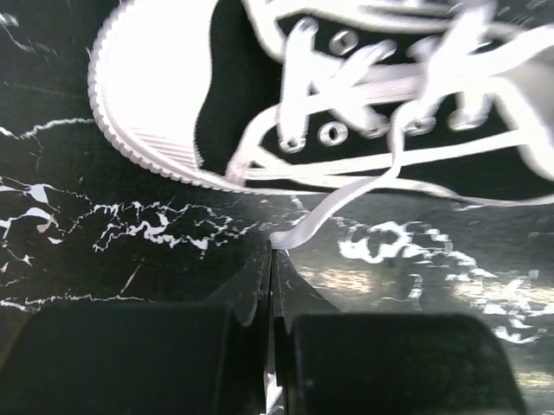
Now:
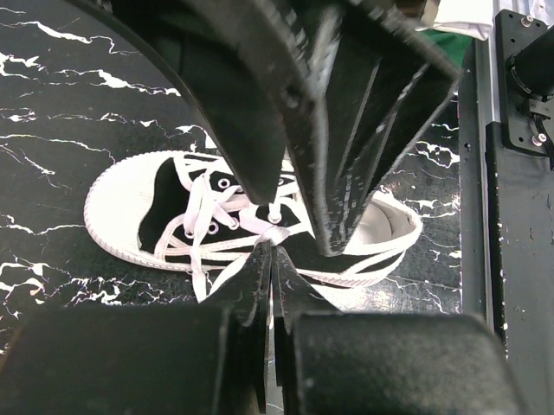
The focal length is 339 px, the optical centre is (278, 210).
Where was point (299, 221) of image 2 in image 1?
[513, 128]
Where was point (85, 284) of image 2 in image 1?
[115, 213]
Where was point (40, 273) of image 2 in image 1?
[44, 200]
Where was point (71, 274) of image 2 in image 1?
[91, 199]
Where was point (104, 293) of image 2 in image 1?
[146, 225]
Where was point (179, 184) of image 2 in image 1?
[258, 46]
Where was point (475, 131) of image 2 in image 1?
out of view
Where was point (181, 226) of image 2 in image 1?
[274, 129]
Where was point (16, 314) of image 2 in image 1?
[26, 259]
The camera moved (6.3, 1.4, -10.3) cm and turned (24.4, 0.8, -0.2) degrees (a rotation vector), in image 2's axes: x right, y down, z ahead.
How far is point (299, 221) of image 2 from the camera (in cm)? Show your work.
Same point in image 1: (513, 128)
Lens distortion: small
Corrected for the turn = (513, 128) rotated by (-24.4, -0.8, 0.2) degrees = (504, 276)
Disparity in x = 504 - 299 = 205 px
Pixels from centre = 504 - 278 = 226 px
Depth = (focal length × move right - pixels from centre × move ahead) / disparity = (339 × 6.3 - 226 × (-10.3)) / 205 = (2135.7 - (-2327.8)) / 205 = 4463.5 / 205 = 21.8 cm
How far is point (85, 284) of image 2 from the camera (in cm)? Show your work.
Same point in image 1: (115, 213)
Lens distortion: small
Corrected for the turn = (115, 213) rotated by (-24.4, -0.8, 0.2) degrees = (92, 367)
Disparity in y = 367 - 284 = 83 px
Pixels from centre = 367 - 210 = 157 px
Depth = (focal length × move down - pixels from centre × move ahead) / disparity = (339 × 1.4 - 157 × (-10.3)) / 83 = (474.6 - (-1617.1)) / 83 = 2091.7 / 83 = 25.2 cm
